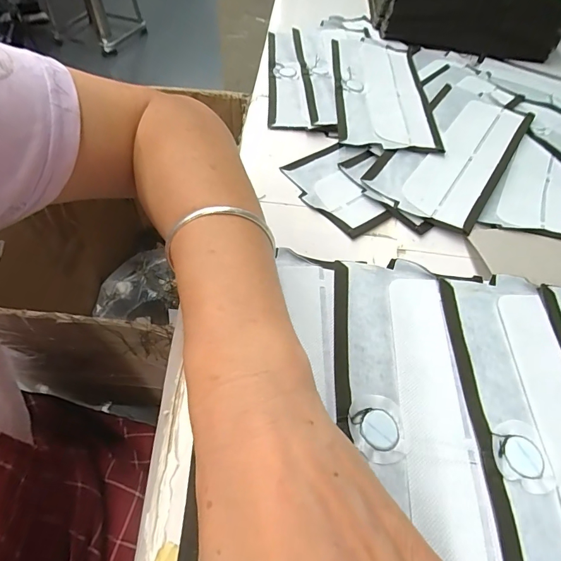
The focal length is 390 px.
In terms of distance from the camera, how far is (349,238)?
0.337m

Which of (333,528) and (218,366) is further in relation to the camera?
(218,366)

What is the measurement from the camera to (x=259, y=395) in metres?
0.154

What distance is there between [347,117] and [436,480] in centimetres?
34.4

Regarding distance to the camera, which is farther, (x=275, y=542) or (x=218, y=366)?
(x=218, y=366)

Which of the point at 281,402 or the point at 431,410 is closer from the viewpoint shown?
the point at 281,402

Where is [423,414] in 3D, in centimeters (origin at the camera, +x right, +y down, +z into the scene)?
(8.2, 7.7, 22.4)

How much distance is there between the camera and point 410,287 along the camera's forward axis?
0.902 feet

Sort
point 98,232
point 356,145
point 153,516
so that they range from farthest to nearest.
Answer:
point 98,232, point 356,145, point 153,516

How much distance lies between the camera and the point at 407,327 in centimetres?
25.4

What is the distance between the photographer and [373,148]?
0.394 m

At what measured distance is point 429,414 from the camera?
0.225m

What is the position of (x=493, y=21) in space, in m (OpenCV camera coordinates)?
(0.263, -0.321, 0.486)

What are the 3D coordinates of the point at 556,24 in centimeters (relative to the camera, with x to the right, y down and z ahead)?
(35.4, -32.7, 50.2)

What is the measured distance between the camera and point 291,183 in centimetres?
37.1

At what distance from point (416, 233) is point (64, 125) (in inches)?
10.83

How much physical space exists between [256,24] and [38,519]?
58.28 inches

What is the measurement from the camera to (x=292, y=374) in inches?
6.39

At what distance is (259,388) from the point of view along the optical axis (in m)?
0.156

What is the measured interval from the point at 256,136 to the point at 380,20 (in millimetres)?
319

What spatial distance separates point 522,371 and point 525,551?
0.320ft

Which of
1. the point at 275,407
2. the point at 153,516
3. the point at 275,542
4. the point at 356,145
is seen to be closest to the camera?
the point at 275,542
